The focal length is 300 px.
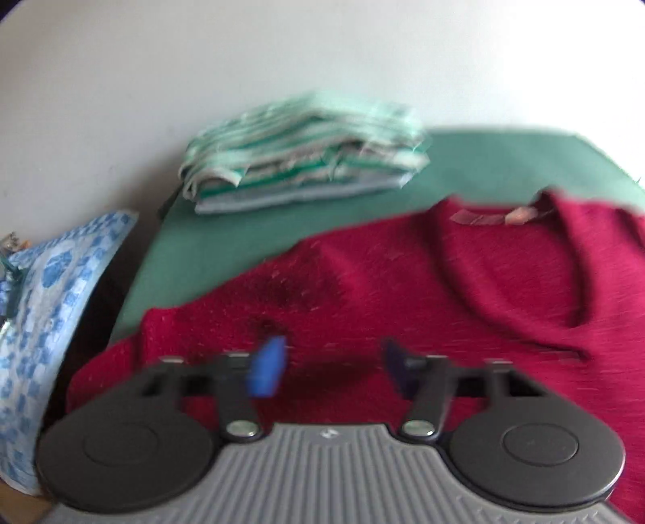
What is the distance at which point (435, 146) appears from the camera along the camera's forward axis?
0.376 meters

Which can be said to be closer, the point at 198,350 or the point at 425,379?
the point at 425,379

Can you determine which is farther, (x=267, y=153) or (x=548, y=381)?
(x=267, y=153)

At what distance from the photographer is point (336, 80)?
388 mm

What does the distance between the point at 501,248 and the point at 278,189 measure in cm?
21.3

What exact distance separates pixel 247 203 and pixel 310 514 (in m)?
0.293

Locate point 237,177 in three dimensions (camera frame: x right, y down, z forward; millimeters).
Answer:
(-91, -90, 268)

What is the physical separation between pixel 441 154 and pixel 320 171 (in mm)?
186

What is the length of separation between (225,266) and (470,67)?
48.6 centimetres

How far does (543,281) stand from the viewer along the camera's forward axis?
0.195 m

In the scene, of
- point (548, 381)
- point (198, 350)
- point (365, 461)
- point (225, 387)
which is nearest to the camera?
point (365, 461)

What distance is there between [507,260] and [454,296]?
0.066m

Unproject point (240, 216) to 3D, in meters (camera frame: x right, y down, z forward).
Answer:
(-0.094, -0.056, 0.296)

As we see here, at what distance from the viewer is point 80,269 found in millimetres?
296

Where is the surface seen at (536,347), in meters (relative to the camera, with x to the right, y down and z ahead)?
(0.128, 0.048, 0.154)

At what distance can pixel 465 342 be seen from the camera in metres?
0.170

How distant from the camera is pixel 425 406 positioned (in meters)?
0.069

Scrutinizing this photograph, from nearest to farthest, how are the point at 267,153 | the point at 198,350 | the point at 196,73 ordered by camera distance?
the point at 198,350 → the point at 267,153 → the point at 196,73

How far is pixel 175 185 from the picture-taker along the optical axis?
1.483 ft

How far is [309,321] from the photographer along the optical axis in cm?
19.3

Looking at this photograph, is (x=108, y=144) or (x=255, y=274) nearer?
(x=255, y=274)

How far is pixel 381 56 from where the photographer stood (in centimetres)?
36.9

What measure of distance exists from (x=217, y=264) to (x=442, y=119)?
1.405ft
